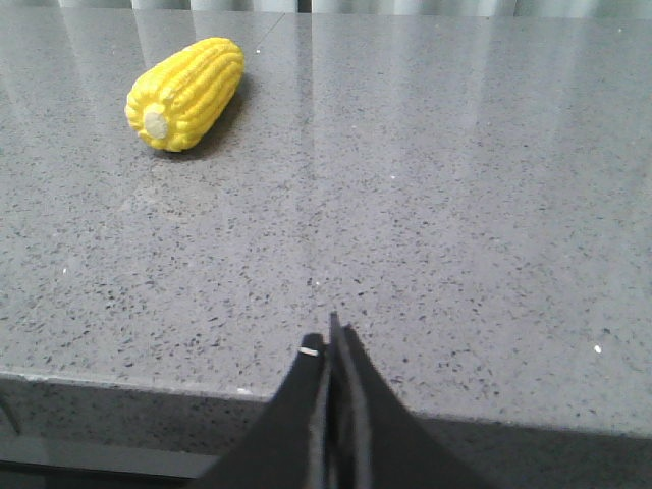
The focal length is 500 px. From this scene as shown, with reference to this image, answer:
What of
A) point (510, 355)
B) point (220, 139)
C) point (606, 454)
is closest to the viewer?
point (606, 454)

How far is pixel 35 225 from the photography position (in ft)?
0.848

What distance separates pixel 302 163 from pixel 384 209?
0.072 metres

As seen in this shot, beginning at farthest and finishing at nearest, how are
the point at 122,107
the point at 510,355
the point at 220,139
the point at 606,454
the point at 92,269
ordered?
the point at 122,107 > the point at 220,139 > the point at 92,269 > the point at 510,355 > the point at 606,454

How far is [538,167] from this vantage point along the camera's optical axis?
1.018 feet

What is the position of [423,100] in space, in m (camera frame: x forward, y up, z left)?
(0.410, 0.108, -0.082)

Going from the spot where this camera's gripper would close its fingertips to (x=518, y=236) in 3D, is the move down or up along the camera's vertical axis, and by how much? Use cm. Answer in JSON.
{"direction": "up", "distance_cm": 3.0}

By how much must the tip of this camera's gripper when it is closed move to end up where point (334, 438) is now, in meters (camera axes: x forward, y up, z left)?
(-0.022, -0.006, 0.001)

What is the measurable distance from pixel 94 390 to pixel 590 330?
18.6cm

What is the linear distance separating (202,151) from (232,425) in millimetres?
201

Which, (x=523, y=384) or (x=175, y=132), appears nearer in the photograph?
(x=523, y=384)

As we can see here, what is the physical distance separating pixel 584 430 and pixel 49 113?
39.8 centimetres

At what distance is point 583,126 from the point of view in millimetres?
363

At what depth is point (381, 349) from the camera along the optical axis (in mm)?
189

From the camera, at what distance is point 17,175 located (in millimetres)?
302

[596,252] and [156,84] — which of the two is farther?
[156,84]

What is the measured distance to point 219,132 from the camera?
356 millimetres

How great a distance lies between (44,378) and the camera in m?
0.178

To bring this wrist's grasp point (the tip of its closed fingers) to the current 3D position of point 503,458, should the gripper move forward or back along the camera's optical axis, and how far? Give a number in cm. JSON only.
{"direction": "forward", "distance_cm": 5.4}

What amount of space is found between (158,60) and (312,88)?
0.569 feet

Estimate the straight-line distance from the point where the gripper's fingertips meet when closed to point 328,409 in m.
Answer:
0.029

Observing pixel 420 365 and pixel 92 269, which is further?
pixel 92 269

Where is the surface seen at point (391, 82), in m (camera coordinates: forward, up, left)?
(0.450, 0.135, -0.062)

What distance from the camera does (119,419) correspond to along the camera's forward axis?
182mm

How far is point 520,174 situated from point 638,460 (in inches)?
6.97

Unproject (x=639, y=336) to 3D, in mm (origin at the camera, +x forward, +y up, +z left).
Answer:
(194, -40, -121)

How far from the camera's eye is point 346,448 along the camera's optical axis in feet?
0.242
